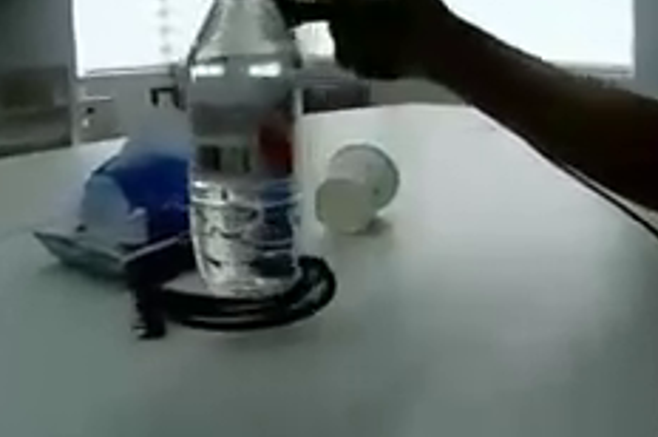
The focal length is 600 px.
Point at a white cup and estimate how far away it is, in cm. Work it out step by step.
Pixel: (361, 183)
Endpoints: (324, 222), (384, 153)
Size in pixels = √((384 - 324)² + (222 - 153)²) = 91 px
Real size ≈ 8.6 cm
Depth = focal length × real size / size in pixels = 600 × 8.6 / 91 = 56.7 cm
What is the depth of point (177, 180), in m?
0.493
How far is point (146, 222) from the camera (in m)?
0.458
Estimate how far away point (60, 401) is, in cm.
26.6
